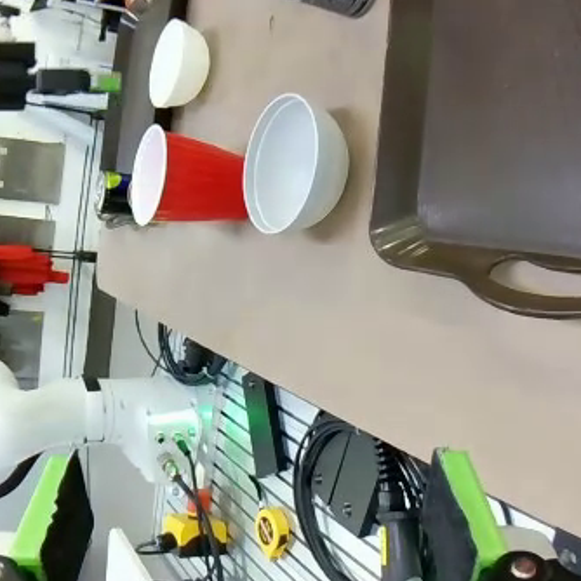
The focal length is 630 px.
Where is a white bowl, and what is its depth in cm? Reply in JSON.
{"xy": [287, 173], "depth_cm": 54.2}
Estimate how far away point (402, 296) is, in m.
0.425
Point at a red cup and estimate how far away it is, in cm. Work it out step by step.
Position in the image: (188, 178)
Edges: (184, 136), (188, 220)
Size in the image = sqrt((188 - 184)^2 + (220 - 136)^2) = 84 px
Physical size ≈ 7.9 cm
Distance = focal length * physical size / size in the image = 630 * 7.9 / 84 = 59.2 cm
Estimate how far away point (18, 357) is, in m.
4.230
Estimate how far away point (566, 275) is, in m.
0.304
